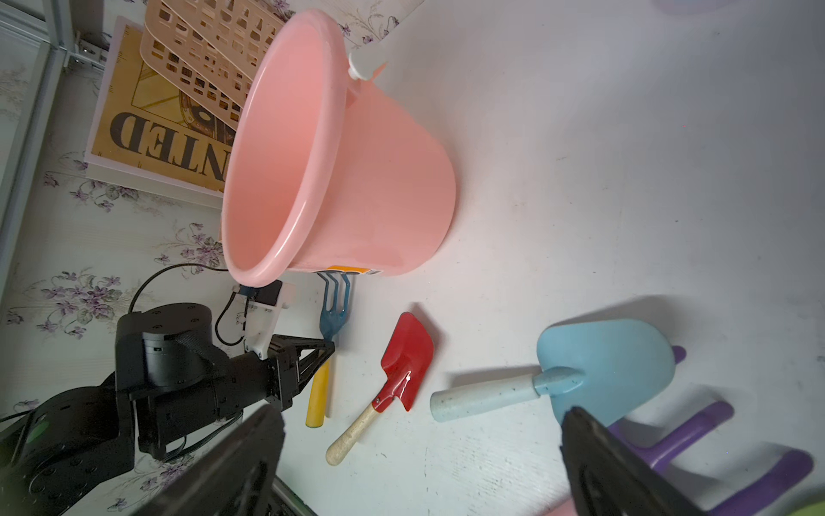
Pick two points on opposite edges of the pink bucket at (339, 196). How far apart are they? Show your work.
Real size ≈ 21.9 cm
Edges: (232, 152), (431, 135)
Size in the image = √((431 - 232)² + (152 - 135)²) = 200 px
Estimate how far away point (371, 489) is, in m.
0.358
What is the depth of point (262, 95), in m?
0.299
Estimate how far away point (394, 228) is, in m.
0.264
